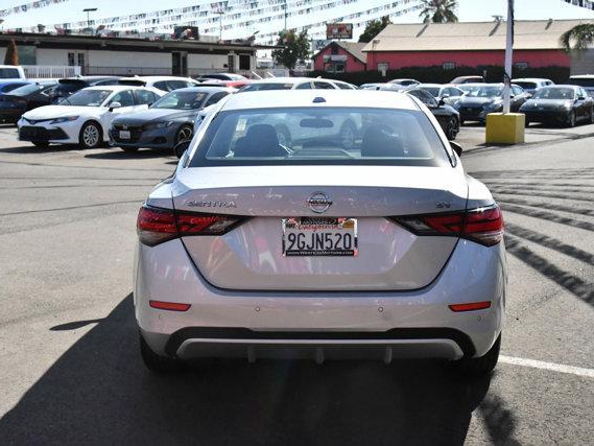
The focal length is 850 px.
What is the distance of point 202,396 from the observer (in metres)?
4.51

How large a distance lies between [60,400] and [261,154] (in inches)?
66.0

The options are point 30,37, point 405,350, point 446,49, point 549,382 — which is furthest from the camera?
point 446,49

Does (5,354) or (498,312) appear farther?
(5,354)

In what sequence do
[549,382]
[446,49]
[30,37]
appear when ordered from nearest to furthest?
[549,382], [30,37], [446,49]

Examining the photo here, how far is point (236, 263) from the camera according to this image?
3.90 meters

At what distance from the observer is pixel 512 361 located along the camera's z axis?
5.06 meters

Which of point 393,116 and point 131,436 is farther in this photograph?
point 393,116

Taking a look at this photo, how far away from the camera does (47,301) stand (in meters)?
6.42

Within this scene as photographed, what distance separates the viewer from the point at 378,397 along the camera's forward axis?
14.7ft

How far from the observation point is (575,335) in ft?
18.3

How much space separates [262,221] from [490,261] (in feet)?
3.59

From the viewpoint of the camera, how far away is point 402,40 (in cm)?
7412

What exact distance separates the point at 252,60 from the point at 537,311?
6555 centimetres

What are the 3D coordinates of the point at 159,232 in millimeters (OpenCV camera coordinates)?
(-653, 45, 4057)

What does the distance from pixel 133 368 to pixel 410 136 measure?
2076 mm

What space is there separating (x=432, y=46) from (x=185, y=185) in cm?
6998

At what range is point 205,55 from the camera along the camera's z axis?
65.7 meters

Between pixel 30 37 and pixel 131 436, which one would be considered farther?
pixel 30 37

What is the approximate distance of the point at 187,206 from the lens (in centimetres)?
398

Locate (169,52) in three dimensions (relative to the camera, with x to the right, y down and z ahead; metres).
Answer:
(-9.28, -12.40, 62.34)

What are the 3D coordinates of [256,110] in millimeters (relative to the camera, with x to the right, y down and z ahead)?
(-247, -686, 5196)

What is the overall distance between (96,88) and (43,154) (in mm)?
2863
